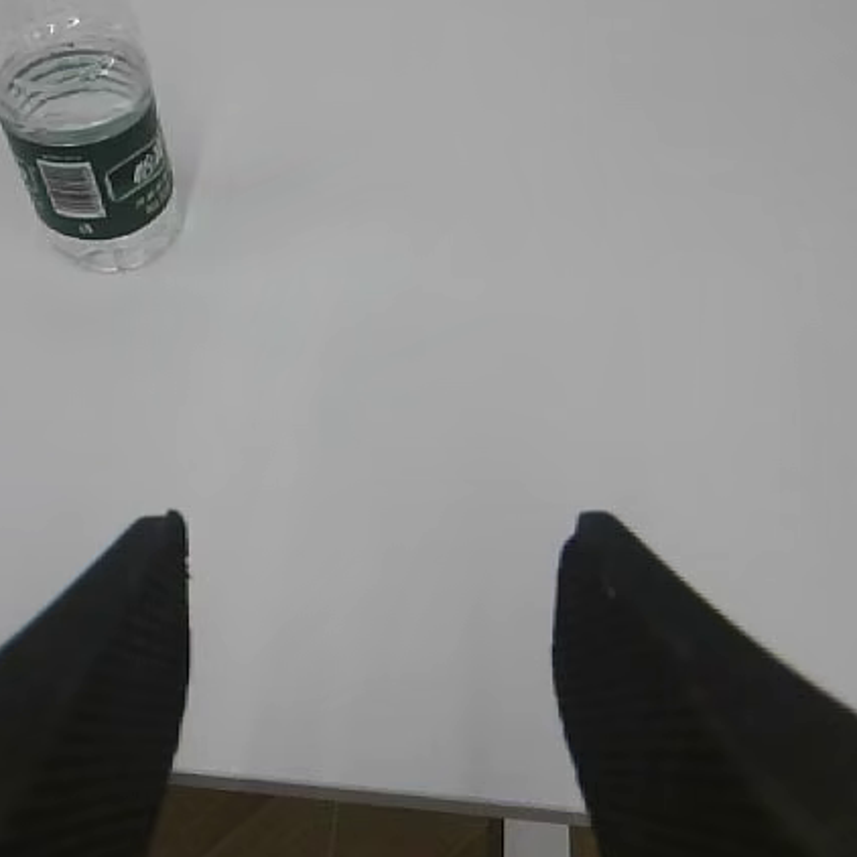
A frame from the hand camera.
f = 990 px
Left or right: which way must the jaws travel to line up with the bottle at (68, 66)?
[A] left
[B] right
[A]
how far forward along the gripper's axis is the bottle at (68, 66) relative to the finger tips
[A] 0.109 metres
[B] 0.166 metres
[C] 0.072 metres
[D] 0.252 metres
[D]
